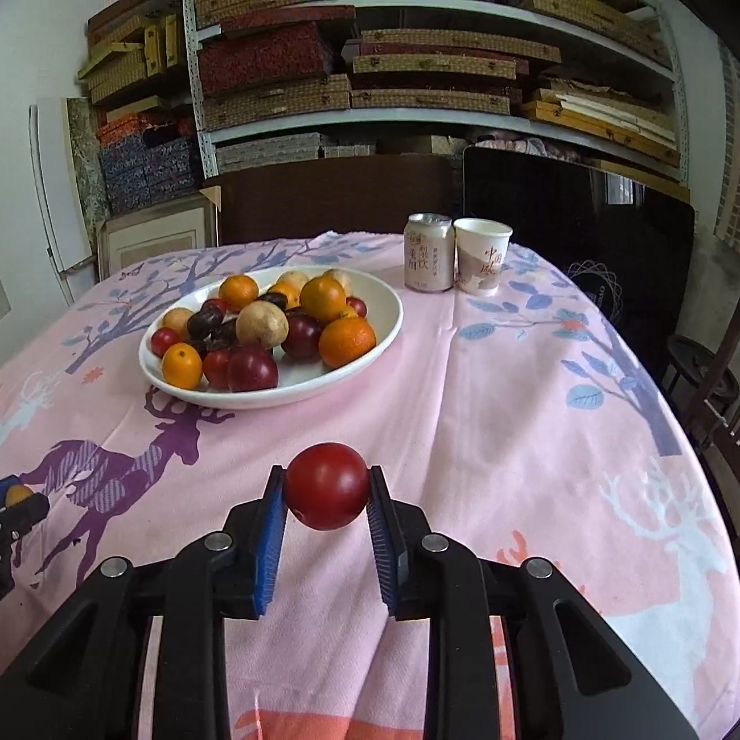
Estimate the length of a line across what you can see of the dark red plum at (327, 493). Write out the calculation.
Real size ≈ 3.0 cm
Edges: (327, 442), (327, 530)
Size in pixels = 530 - 442 = 88 px
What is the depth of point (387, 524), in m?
0.09
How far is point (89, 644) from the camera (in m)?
0.04
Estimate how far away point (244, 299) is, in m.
0.38
